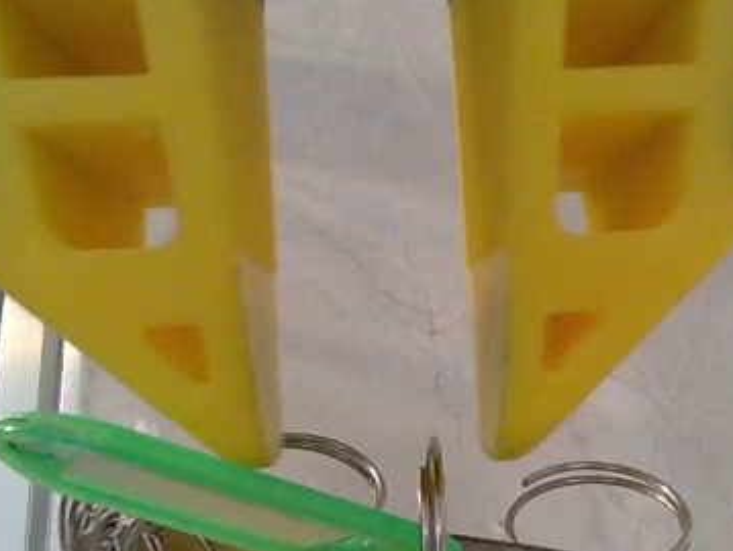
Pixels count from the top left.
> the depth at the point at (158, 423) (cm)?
33.5 cm.
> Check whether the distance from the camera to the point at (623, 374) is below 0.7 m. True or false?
True.
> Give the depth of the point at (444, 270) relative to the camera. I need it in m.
0.362 m.
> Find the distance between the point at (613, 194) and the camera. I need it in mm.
75 mm.
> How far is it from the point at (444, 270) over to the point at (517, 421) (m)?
0.292 m.
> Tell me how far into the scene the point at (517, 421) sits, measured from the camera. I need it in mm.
71 mm.
